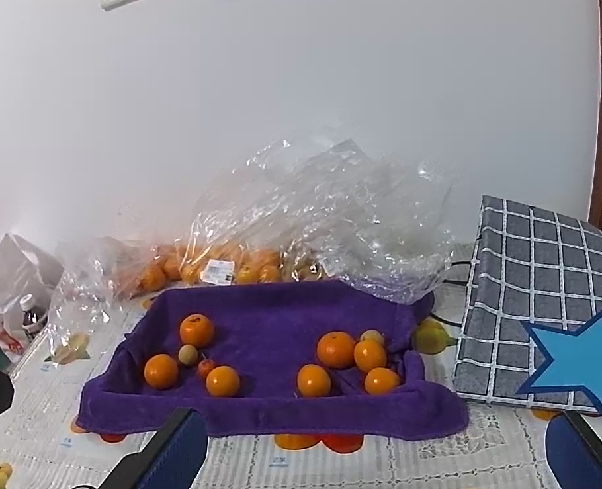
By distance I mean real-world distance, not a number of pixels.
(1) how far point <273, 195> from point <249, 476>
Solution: They're about 42.0 cm apart.
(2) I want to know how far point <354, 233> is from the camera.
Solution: It's 54.6 cm away.
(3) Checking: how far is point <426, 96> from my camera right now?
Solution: I'd estimate 58.8 cm.
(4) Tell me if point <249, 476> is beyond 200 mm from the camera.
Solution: yes
